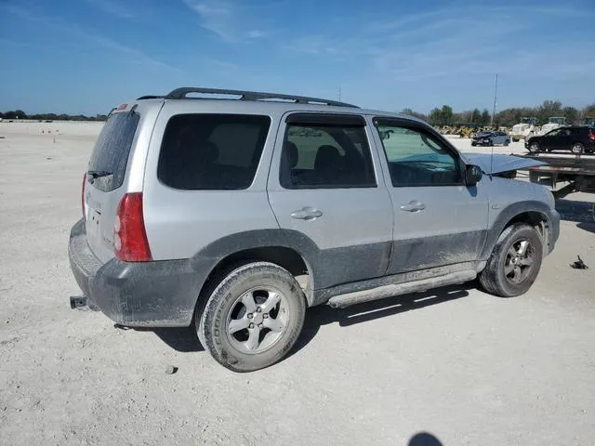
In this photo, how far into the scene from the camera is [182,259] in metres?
3.18

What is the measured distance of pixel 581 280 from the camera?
225 inches

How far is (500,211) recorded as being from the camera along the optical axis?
15.6ft

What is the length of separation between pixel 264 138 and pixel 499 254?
9.20 ft

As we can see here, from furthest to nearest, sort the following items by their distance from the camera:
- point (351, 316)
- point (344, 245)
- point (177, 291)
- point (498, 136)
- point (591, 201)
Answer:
point (498, 136)
point (591, 201)
point (351, 316)
point (344, 245)
point (177, 291)

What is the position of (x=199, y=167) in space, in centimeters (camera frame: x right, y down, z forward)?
(-66, -37, 329)

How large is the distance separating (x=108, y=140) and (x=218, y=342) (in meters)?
1.74

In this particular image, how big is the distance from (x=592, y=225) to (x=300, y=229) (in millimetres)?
7364

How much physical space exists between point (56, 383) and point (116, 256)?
1.02m

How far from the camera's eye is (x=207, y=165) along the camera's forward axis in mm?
3318

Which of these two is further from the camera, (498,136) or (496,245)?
(498,136)

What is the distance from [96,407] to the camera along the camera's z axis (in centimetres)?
309

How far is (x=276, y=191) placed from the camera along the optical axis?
3.50 meters

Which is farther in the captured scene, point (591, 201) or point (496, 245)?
point (591, 201)

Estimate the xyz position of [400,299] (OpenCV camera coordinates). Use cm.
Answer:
(106, 79, 502)

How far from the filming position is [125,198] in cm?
305

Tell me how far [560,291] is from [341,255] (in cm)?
300

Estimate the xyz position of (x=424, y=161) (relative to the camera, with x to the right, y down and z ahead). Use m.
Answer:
(1.19, -0.58, 4.57)

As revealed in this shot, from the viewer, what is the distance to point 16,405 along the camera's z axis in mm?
3072

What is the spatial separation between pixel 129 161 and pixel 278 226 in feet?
3.56

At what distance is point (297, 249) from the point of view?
11.7 feet

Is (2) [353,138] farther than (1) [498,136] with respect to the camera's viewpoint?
No

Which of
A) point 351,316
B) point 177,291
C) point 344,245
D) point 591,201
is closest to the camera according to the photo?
point 177,291
